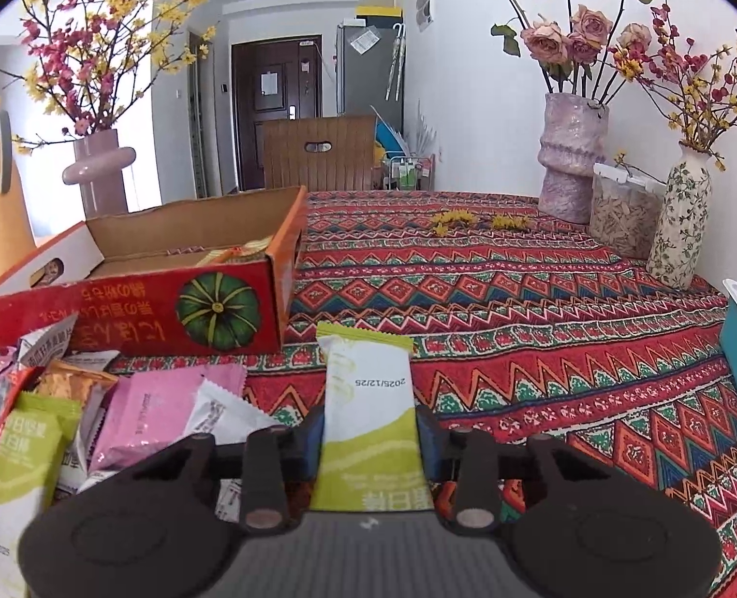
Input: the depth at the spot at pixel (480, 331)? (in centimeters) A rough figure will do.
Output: 26 centimeters
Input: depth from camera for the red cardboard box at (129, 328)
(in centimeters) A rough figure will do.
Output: 22 centimeters
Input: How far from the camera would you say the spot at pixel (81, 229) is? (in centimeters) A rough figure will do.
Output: 37 centimeters
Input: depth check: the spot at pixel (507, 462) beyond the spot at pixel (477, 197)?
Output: Nope
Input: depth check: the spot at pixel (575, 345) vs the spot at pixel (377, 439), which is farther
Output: The spot at pixel (575, 345)
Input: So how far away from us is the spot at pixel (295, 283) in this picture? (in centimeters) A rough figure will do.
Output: 34 centimeters
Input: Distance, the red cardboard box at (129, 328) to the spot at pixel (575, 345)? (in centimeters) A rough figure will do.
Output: 33 centimeters
